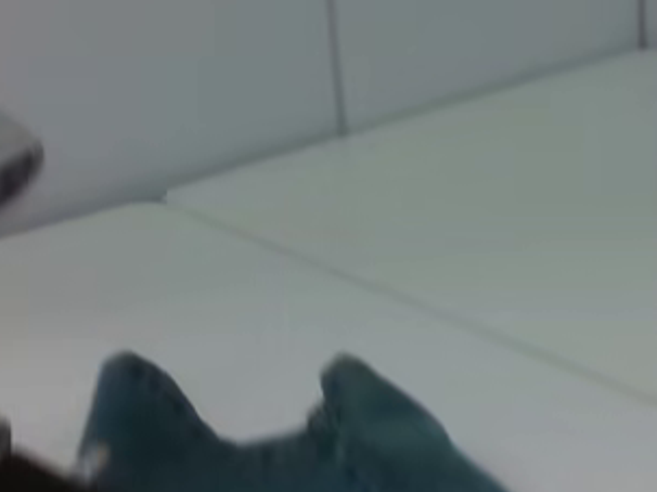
**Question:** Find the distance between the spot at pixel [300, 63] and the camera.
**Answer:** ~41.8 inches

**Question:** Please report the distance between the lens and the spot at pixel [627, 20].
**Answer:** ~50.3 inches

**Question:** The spot at pixel [81, 167] is how far from the camera?
**Answer:** ~38.4 inches

**Question:** The spot at pixel [50, 53] and the spot at pixel [519, 70]: distance?
**Answer:** ~18.3 inches

